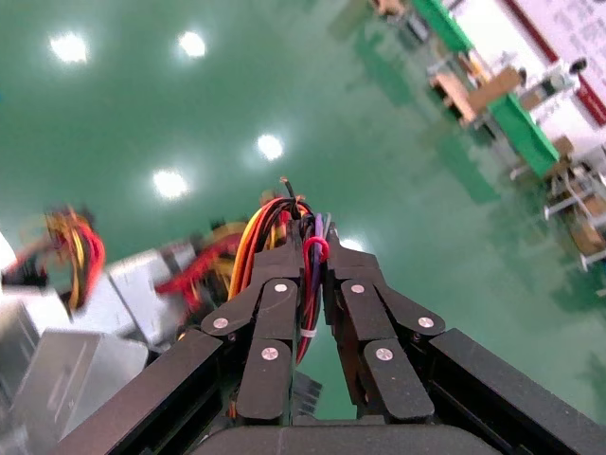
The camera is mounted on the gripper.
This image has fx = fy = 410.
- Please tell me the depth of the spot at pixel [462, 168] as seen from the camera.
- About 4.468 metres
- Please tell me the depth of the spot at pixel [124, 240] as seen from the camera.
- About 1.633 metres
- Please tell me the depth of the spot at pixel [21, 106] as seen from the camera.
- About 1.596 metres
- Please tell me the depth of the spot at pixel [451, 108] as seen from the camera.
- About 5.084 metres
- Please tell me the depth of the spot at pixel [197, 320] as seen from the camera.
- About 0.415 metres
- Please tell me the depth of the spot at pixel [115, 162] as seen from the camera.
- About 1.779 metres
